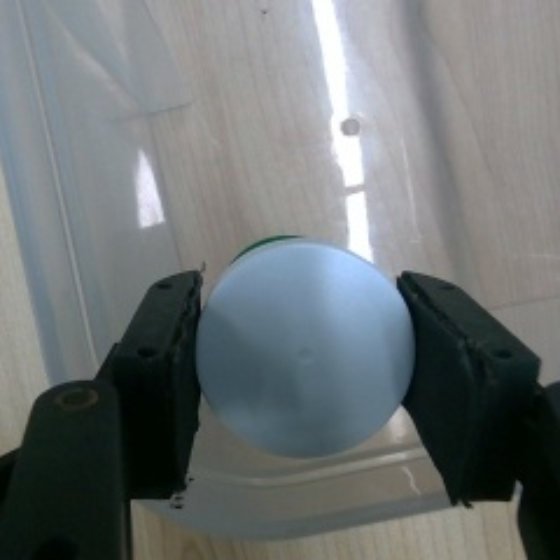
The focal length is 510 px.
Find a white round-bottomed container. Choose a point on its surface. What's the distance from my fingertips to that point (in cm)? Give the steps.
Where the fingertips would meet: at (295, 318), depth ~ 11.2 cm
White round-bottomed container: at (302, 362), depth ~ 8.9 cm
Forward = object depth - fingertip depth = 8.9 - 11.2 = -2.3 cm
Right of the fingertips ~ -0.1 cm
Down from the fingertips ~ 0.6 cm
Total distance = sqrt(forward**2 + right**2 + down**2) = sqrt((-2.3)**2 + (-0.1)**2 + 0.6**2) = 2.4 cm
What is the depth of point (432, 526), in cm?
18.6
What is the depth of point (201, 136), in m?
0.175
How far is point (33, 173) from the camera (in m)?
0.177
